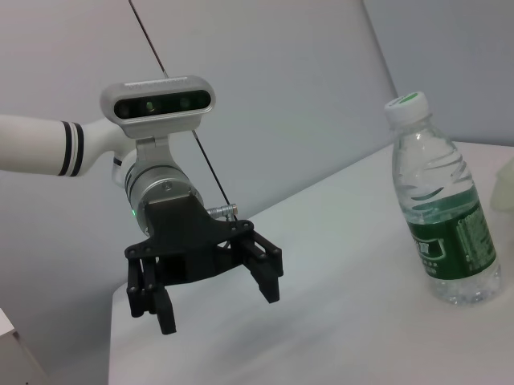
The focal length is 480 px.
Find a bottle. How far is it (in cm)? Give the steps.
Position in the image: (434, 186)
Edge pixels: (404, 96), (473, 302)
Span in the image = √((473 − 404)² + (302 − 96)²) = 217 px
Actual span ≈ 17.9 cm
Depth = focal length × actual span ÷ span in the image = 480 × 17.9 ÷ 217 = 39.6 cm
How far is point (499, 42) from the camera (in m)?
0.619
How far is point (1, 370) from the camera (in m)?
0.778
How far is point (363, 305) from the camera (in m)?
0.472
